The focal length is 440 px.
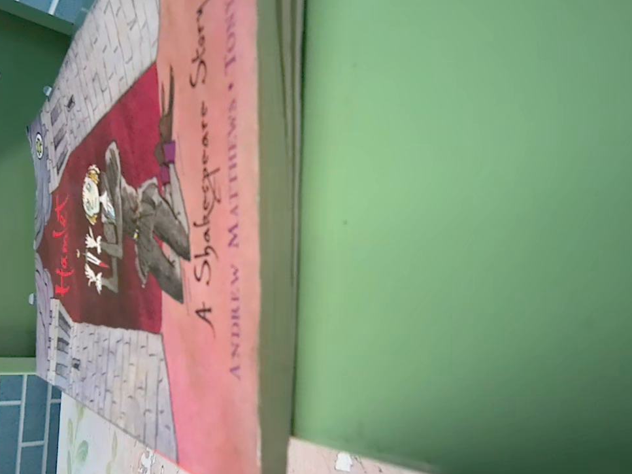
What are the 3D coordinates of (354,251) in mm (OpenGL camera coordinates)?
(6, -3, -81)

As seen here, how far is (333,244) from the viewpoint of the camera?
3.32 inches

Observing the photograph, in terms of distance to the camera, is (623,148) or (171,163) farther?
(171,163)

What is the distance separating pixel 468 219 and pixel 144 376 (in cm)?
9.5

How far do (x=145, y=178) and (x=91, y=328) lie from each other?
0.068m

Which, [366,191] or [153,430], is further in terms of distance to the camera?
[153,430]

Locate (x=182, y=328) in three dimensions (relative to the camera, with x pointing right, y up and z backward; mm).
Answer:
(-33, -21, -103)

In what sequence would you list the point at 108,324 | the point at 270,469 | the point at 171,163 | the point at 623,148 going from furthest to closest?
the point at 108,324, the point at 171,163, the point at 270,469, the point at 623,148

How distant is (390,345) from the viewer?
0.073 m

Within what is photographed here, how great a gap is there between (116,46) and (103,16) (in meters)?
0.014

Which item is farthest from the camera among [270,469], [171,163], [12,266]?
[12,266]

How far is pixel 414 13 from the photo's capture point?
79mm

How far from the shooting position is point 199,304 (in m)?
0.097

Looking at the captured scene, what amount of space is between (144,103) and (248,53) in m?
0.052

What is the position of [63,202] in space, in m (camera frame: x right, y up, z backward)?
(-0.112, 0.015, -0.180)

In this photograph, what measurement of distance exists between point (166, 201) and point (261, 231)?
0.135 feet

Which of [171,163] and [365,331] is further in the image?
[171,163]

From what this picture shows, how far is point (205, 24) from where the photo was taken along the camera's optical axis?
0.097m

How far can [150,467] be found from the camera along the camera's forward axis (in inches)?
14.53

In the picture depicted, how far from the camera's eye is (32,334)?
8.69 inches

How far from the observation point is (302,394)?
0.276ft

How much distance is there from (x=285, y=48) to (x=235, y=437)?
0.072 m

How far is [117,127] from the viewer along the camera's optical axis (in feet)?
0.457
